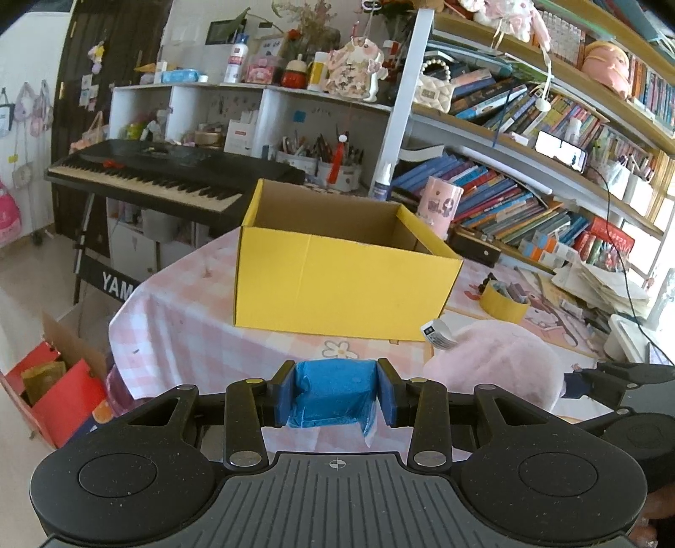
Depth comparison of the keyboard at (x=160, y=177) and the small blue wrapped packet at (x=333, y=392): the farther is the keyboard.
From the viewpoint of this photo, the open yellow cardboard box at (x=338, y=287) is 31.4 cm away.
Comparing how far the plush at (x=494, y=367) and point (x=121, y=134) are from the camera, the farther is point (x=121, y=134).
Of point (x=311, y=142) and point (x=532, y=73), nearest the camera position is point (x=532, y=73).
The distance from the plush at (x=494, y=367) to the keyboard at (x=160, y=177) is 85.6 cm.
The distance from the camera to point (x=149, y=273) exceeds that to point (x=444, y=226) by 50.1 cm.
